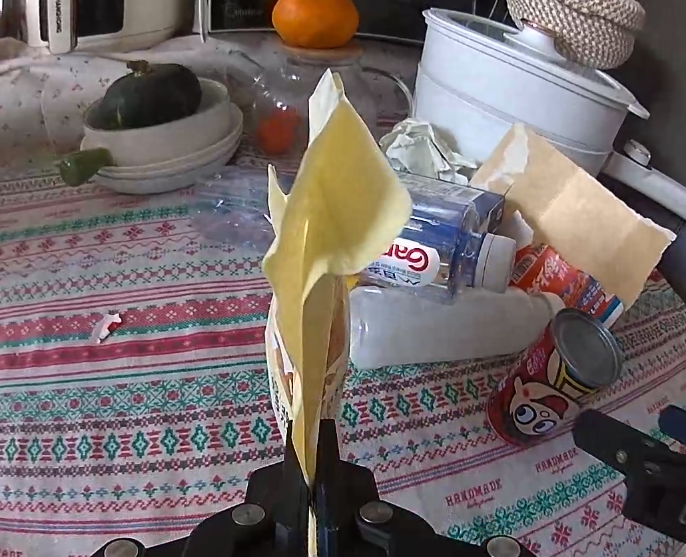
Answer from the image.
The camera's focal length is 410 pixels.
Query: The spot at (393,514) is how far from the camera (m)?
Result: 0.076
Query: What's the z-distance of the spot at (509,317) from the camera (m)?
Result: 0.248
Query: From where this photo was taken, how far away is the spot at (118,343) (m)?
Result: 0.230
